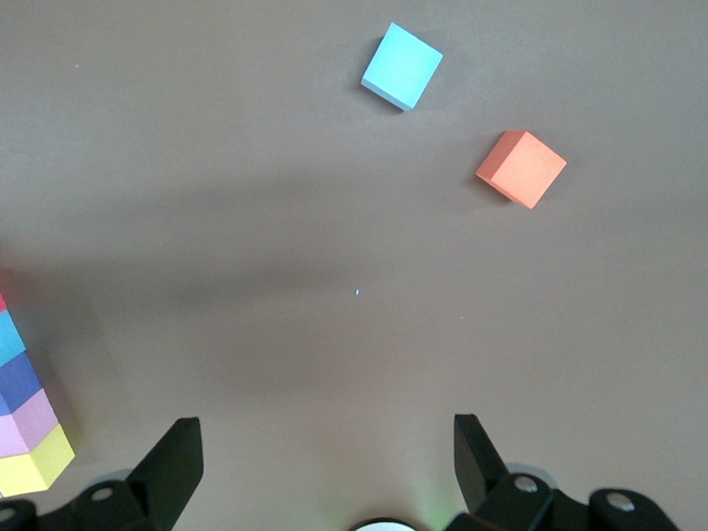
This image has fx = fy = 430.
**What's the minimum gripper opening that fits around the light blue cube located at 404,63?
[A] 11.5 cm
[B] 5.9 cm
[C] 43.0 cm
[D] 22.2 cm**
B

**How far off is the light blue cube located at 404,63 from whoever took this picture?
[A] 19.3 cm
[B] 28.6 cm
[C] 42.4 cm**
C

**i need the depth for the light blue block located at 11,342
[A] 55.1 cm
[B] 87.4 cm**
A

